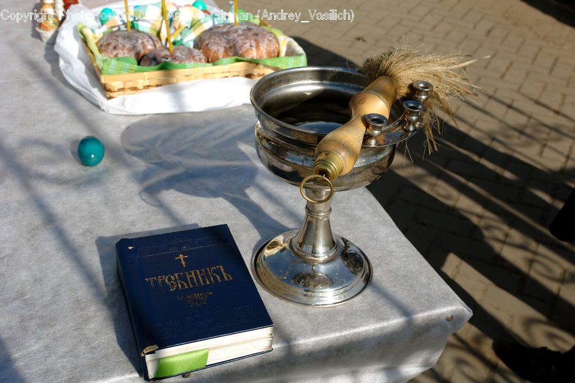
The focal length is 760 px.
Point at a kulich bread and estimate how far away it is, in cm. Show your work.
Pixel: (237, 41)
Edge pixels: (197, 41), (278, 43)
Apparent span = sqrt((278 - 197)^2 + (43 - 41)^2) = 81 px
Physical span: about 15.2 cm
Distance = focal length * physical span / apparent span = 760 * 15.2 / 81 = 142.6 cm
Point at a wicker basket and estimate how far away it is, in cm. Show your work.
Pixel: (174, 75)
Edge pixels: (101, 81), (279, 67)
Apparent span = sqrt((279 - 101)^2 + (81 - 67)^2) = 179 px
Physical span: about 31.1 cm
Distance = focal length * physical span / apparent span = 760 * 31.1 / 179 = 132.0 cm
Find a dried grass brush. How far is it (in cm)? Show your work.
Pixel: (384, 96)
Edge pixels: (314, 162), (462, 55)
Apparent span = sqrt((462 - 314)^2 + (162 - 55)^2) = 183 px
Physical span: about 20.9 cm
Distance = focal length * physical span / apparent span = 760 * 20.9 / 183 = 86.8 cm
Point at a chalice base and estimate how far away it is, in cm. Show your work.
Pixel: (312, 272)
Edge pixels: (252, 265), (370, 277)
Apparent span = sqrt((370 - 252)^2 + (277 - 265)^2) = 119 px
Physical span: about 14.6 cm
Distance = focal length * physical span / apparent span = 760 * 14.6 / 119 = 93.2 cm
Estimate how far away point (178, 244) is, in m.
0.944
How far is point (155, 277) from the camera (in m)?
0.893
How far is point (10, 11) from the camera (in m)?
1.778
